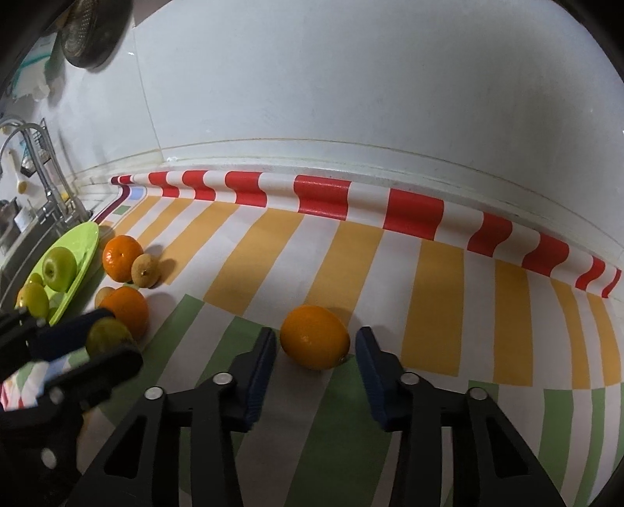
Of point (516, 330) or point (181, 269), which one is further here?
point (181, 269)

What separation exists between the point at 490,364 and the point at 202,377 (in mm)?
174

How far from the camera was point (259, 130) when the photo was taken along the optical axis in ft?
0.622

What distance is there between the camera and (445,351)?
0.399ft

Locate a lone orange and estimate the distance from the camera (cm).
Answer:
[315,337], 10.8 cm

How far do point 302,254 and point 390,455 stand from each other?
0.146 metres

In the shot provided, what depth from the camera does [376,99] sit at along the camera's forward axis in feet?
0.456

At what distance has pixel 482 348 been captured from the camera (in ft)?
0.388

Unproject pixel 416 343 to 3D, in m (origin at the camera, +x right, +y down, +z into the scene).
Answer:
(0.059, 0.044, 0.127)

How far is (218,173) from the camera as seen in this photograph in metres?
0.206

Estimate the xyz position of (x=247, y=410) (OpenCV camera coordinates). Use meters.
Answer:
(-0.022, 0.046, 0.065)

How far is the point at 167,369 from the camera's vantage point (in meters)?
0.120

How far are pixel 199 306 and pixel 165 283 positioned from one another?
46 mm

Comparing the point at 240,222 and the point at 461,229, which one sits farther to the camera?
the point at 240,222

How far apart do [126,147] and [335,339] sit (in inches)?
15.80

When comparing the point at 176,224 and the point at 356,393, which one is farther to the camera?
the point at 176,224

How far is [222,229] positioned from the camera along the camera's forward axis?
0.681 feet

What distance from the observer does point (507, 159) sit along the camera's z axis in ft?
0.414
